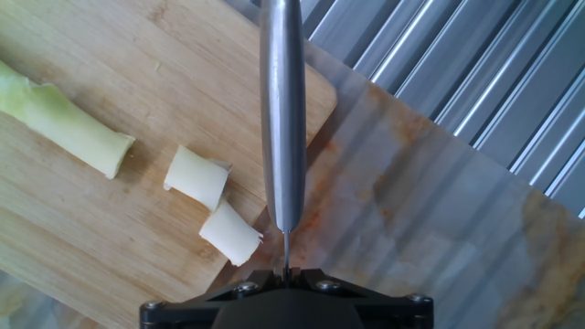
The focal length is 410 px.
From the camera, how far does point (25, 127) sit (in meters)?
0.273

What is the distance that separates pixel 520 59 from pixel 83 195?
1.123ft

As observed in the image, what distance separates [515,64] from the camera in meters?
0.329

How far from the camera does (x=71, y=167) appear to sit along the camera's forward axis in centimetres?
28.0

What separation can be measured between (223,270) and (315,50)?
180 millimetres

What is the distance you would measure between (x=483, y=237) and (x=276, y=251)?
6.75 inches

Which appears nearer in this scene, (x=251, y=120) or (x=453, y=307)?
(x=251, y=120)

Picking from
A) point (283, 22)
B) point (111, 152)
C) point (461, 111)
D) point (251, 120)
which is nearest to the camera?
point (283, 22)

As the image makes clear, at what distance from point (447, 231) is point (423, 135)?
83 millimetres

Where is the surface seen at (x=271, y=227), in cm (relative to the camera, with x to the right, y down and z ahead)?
(-1.8, 5.2, 32.2)

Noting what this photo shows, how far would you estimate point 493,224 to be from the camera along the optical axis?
343 mm

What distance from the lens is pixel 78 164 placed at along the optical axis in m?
0.280

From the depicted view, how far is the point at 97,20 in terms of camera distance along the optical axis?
269 millimetres

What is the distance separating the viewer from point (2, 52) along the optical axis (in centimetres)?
26.5

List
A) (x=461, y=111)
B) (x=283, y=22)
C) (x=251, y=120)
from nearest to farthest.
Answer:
(x=283, y=22) → (x=251, y=120) → (x=461, y=111)

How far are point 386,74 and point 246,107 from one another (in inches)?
4.41

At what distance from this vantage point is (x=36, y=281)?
289mm

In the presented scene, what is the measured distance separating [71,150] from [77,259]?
7.9cm

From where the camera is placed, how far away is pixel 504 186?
0.340 m

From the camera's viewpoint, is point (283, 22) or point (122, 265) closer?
point (283, 22)

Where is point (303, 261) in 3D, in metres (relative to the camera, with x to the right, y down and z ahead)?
(0.007, 0.081, 0.329)

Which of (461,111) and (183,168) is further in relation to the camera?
(461,111)

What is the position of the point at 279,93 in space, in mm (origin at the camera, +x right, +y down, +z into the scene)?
(-5, -23, 139)
